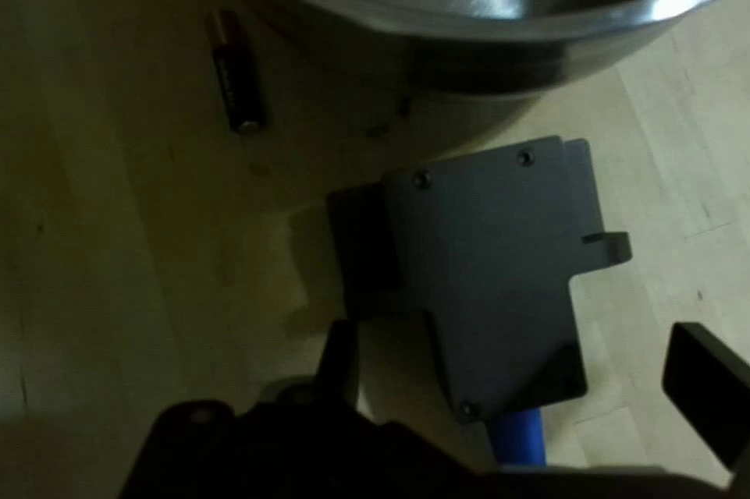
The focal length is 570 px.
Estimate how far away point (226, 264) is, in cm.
23.2
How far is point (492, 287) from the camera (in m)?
0.187
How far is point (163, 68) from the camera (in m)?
0.240
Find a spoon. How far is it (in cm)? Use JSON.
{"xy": [519, 437], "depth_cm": 20.5}
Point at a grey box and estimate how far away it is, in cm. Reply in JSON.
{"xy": [495, 264], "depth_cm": 18.6}
